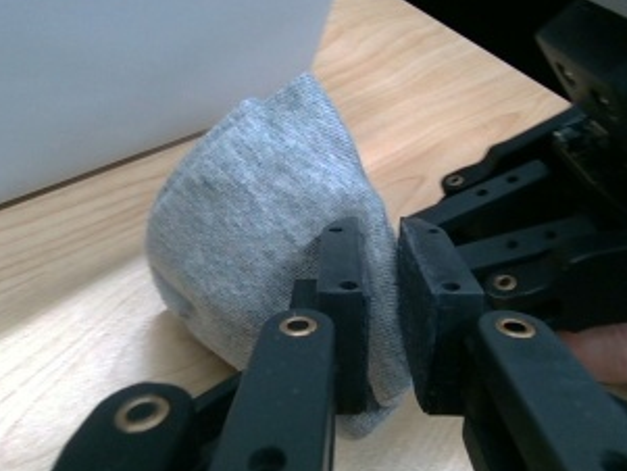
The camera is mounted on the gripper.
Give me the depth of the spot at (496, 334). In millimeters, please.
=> 67 millimeters
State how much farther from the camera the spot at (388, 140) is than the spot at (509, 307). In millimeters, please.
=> 144 millimeters
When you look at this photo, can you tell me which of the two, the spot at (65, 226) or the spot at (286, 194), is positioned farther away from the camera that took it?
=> the spot at (65, 226)
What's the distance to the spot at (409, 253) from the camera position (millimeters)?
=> 89 millimeters
